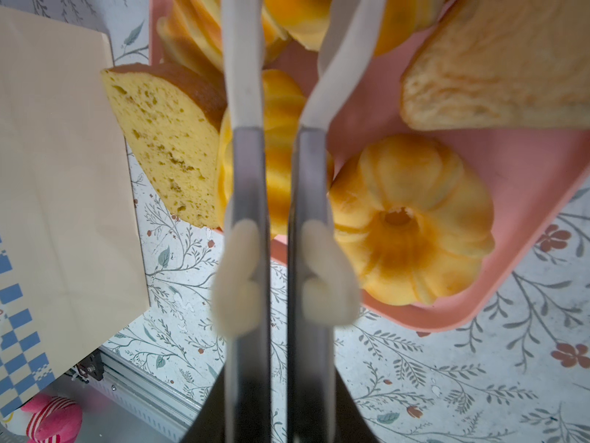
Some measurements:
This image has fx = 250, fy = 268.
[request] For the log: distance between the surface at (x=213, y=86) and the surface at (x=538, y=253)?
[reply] 210 mm
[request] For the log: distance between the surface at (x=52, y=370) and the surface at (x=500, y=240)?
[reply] 369 mm
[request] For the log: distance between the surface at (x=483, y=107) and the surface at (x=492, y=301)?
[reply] 129 mm
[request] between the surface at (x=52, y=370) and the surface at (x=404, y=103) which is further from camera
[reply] the surface at (x=52, y=370)
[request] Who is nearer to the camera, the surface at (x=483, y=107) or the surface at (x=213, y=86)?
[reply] the surface at (x=483, y=107)
